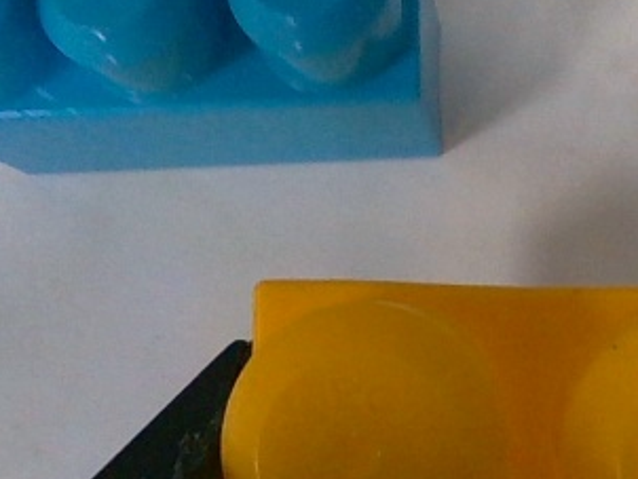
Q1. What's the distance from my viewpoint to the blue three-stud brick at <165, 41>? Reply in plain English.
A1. 13.9 centimetres or so.

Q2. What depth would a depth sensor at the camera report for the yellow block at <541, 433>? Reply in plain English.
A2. Depth: 8.8 centimetres.

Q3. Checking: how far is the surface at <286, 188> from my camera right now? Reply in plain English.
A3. Depth: 18.9 centimetres.

